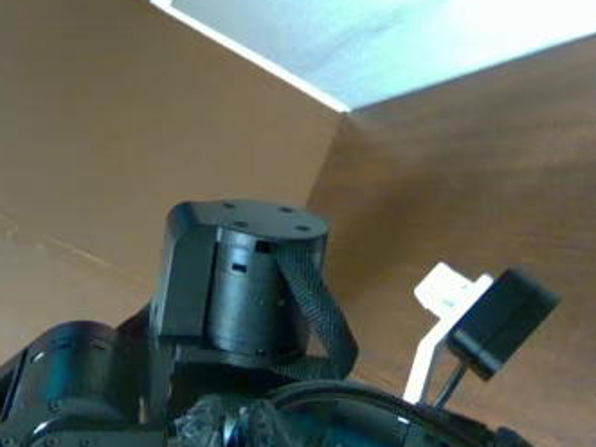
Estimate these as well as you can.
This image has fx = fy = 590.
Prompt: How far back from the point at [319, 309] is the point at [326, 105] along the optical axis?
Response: 82.5cm.

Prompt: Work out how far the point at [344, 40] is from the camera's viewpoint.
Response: 83.1cm.

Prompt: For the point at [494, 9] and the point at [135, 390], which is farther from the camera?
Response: The point at [494, 9].

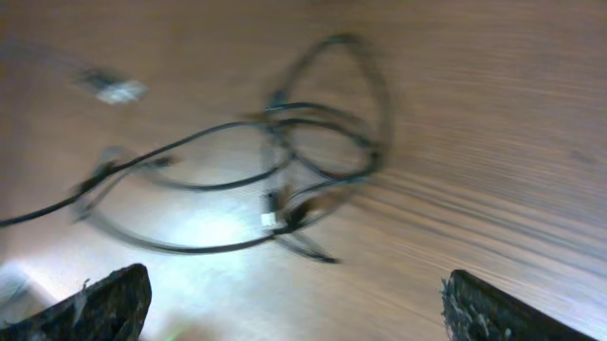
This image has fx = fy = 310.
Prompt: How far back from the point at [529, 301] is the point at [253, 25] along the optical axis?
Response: 7.4cm.

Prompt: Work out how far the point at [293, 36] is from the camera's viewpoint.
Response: 25.0cm.

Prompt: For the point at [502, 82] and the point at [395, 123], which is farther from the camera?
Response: The point at [395, 123].

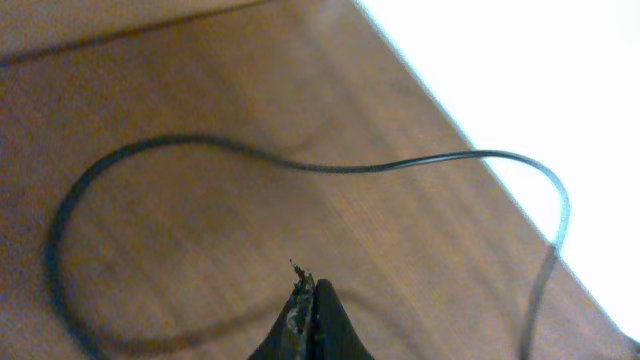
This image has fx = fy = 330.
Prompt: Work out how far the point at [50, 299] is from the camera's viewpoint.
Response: 11.4cm.

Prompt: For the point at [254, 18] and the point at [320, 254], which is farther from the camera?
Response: The point at [254, 18].

